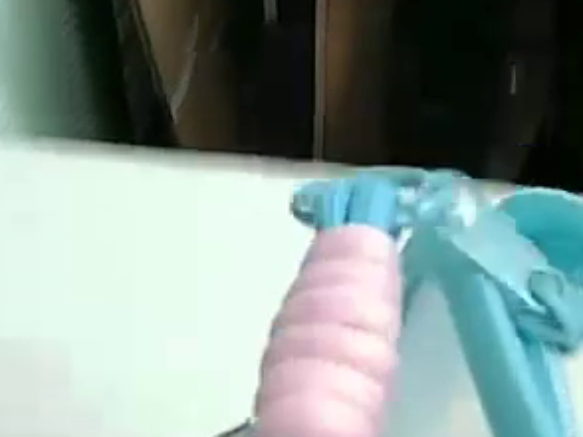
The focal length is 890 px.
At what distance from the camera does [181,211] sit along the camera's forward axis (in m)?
0.566

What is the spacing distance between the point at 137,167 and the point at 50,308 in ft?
0.418

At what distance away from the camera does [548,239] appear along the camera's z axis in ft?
0.465

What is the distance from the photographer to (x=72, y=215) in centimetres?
56.7

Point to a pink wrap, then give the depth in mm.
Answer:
(330, 350), 119 mm

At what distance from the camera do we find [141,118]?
1.609m

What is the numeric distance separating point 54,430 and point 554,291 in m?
0.362

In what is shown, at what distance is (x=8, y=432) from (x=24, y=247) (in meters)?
0.134

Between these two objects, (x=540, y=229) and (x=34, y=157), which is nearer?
(x=540, y=229)

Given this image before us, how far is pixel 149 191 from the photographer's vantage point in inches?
22.88

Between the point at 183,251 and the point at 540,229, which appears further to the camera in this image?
the point at 183,251

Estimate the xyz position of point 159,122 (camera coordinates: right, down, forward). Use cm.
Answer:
(-23.4, -16.9, 162.5)

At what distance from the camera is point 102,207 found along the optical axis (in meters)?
0.572

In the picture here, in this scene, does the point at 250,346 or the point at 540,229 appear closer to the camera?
the point at 540,229

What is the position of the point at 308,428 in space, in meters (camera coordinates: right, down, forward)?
(0.002, 0.026, 0.111)

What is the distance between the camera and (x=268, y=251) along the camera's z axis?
0.536 m

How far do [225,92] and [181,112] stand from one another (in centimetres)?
22.2

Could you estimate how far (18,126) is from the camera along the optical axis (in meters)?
1.217
